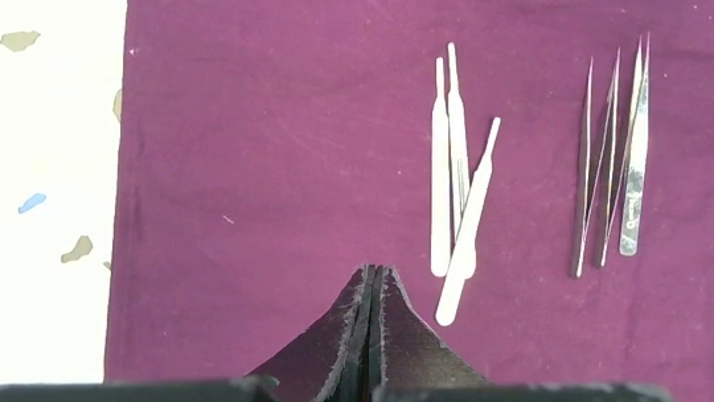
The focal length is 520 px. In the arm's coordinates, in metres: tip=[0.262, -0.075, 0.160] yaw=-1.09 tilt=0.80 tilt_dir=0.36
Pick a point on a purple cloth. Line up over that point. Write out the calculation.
Purple cloth: at (267, 64)
Where the gripper would land: (355, 218)
Offset right in the picture: about -0.049 m
Offset up in the picture: about 0.085 m
Picture right, in the arm's axes = (cos(yaw), sin(yaw)) = (cos(-1.09), sin(-1.09)) = (0.462, -0.887)
Picture up, in the arm's axes = (-sin(yaw), cos(yaw)) = (0.887, 0.462)
Move = offset right * picture right + offset up * picture up = -0.049 * (0.462, -0.887) + 0.085 * (0.887, 0.462) = (0.053, 0.083) m
New position = tip + move = (0.262, -0.075) + (0.053, 0.083) = (0.315, 0.008) m
Distance to move = sqrt(0.053^2 + 0.083^2) = 0.098 m
Lined up before the move (within 0.02 m)? 0.098 >= 0.02, so no
